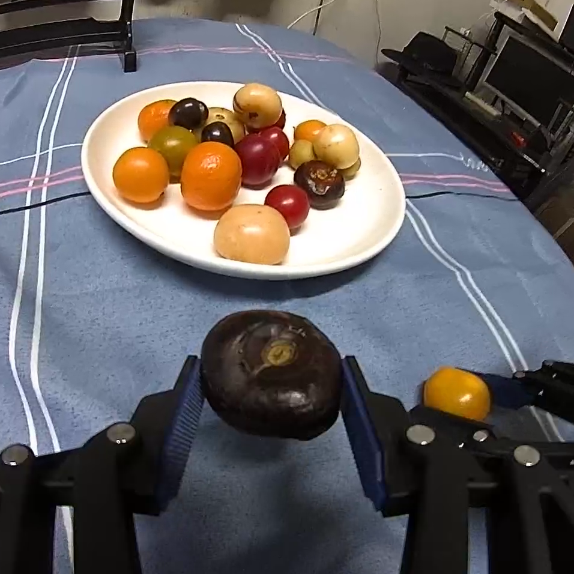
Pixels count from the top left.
Question: Turned a quarter turn clockwise, would the orange fruit at pixel (211, 179) sit above the dark monitor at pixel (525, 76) in the picture?
Answer: yes

Question: Would pulling the dark monitor toward the orange fruit at pixel (211, 179) mean dragging it to the left in the image?
Answer: yes

Question: Would the orange fruit at pixel (211, 179) need a longer hook than the dark monitor to pull it in to the camera?
Answer: no

